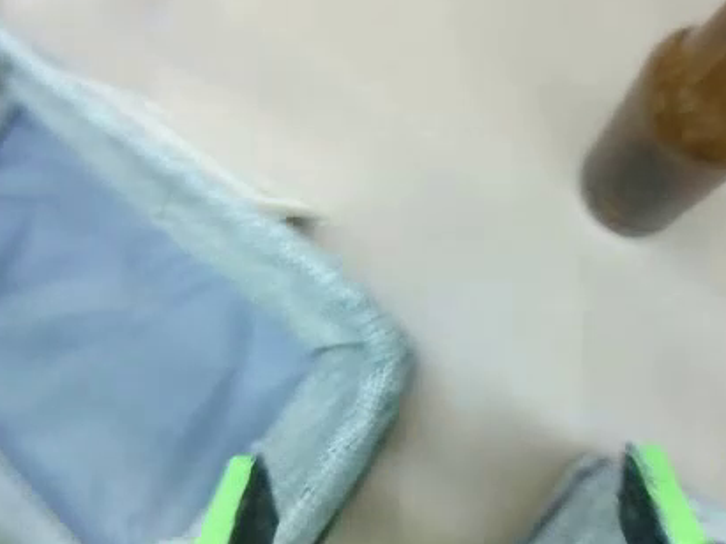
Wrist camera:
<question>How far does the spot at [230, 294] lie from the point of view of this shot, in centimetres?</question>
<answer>30.8</answer>
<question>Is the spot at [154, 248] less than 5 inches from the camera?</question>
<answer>Nope</answer>
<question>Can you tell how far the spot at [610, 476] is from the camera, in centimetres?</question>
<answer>26.3</answer>
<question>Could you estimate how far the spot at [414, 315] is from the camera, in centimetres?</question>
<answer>30.2</answer>
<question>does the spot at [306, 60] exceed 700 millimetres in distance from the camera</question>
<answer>Nope</answer>
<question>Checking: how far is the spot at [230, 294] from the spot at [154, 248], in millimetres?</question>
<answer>48</answer>
